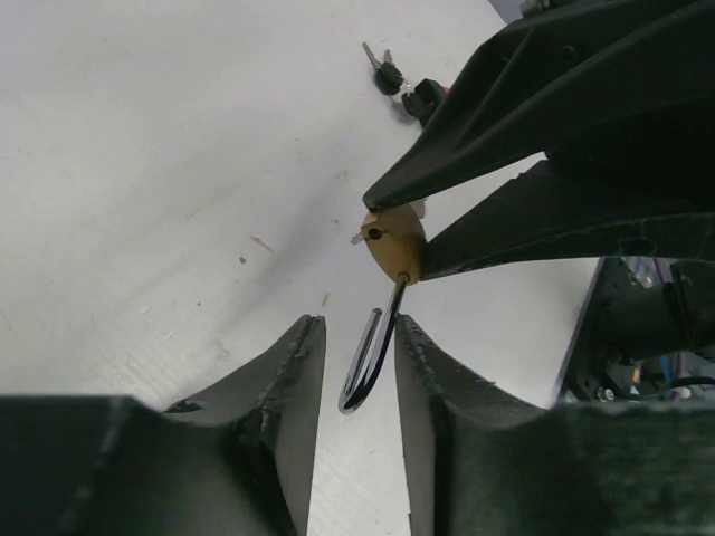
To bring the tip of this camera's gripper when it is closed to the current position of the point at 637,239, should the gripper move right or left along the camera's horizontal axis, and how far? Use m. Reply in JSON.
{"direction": "right", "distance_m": 0.088}

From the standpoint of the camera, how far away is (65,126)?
0.714ft

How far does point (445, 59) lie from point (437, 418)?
0.448 metres

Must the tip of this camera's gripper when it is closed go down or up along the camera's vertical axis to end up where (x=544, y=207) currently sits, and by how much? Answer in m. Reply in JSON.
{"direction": "up", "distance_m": 0.041}

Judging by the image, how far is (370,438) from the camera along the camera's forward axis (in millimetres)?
248

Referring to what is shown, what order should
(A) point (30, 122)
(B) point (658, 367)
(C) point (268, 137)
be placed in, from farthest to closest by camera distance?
(B) point (658, 367), (C) point (268, 137), (A) point (30, 122)

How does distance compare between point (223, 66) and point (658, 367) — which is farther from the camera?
point (658, 367)

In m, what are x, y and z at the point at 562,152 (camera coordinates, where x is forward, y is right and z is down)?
(0.170, 0.080, -0.047)

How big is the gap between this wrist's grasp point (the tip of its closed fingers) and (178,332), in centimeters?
10.9

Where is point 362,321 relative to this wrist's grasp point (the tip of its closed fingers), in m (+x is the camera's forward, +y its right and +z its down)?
(0.124, 0.003, 0.012)

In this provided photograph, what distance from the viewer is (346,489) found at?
0.753ft

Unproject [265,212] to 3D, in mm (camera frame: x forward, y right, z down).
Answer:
(263, -56, -36)

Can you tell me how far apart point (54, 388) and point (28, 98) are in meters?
0.142

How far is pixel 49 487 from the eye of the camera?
3.0 cm

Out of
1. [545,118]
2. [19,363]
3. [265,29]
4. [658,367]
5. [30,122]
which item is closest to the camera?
[545,118]

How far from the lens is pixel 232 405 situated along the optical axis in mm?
73

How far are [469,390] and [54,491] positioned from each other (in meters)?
0.068

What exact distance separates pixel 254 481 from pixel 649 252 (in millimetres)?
137

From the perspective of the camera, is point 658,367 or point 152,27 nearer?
point 152,27

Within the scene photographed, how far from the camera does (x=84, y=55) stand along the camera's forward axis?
9.31 inches

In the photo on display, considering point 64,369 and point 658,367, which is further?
point 658,367

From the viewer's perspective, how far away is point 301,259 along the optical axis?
0.265m

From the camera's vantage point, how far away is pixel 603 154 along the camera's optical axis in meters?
0.153

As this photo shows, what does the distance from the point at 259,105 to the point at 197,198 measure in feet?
0.286

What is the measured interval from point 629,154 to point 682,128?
20mm

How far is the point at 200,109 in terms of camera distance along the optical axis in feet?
0.866

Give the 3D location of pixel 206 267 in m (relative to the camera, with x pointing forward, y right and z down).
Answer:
(0.231, -0.080, -0.003)
